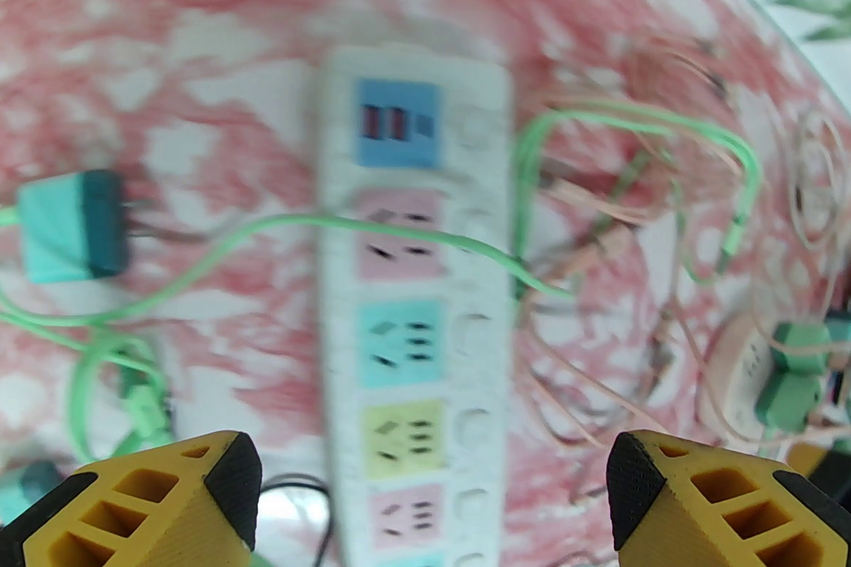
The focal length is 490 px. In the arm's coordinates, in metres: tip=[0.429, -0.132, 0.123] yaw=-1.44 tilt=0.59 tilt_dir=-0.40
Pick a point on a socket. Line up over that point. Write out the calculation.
Socket: at (402, 336)
Going straight down, the gripper lands at: (330, 352)
Error right in the picture: about 0.028 m
Error up in the picture: about 0.005 m
Picture right, in the arm's axes = (cos(yaw), sin(yaw)) = (cos(-1.44), sin(-1.44)) = (0.130, -0.991)
Picture up, in the arm's axes = (-sin(yaw), cos(yaw)) = (0.991, 0.130)
Move = error right * picture right + error up * picture up = 0.028 * (0.130, -0.991) + 0.005 * (0.991, 0.130) = (0.009, -0.027) m
Goal = tip + move = (0.429, -0.132) + (0.009, -0.027) = (0.438, -0.159) m
Distance to move = sqrt(0.009^2 + (-0.027)^2) = 0.028 m
Already lined up (within 0.02 m)? 0.028 >= 0.02, so no
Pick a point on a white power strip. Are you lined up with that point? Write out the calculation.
White power strip: at (414, 124)
Going straight down, the gripper lands at: (330, 352)
Error right in the picture: about 0.031 m
Error up in the picture: about 0.086 m
Picture right, in the arm's axes = (cos(yaw), sin(yaw)) = (cos(-1.44), sin(-1.44)) = (0.130, -0.991)
Picture up, in the arm's axes = (-sin(yaw), cos(yaw)) = (0.991, 0.130)
Move = error right * picture right + error up * picture up = 0.031 * (0.130, -0.991) + 0.086 * (0.991, 0.130) = (0.089, -0.020) m
Goal = tip + move = (0.429, -0.132) + (0.089, -0.020) = (0.518, -0.152) m
Distance to move = sqrt(0.089^2 + (-0.020)^2) = 0.091 m
Lined up (within 0.02 m)? 0.091 >= 0.02, so no
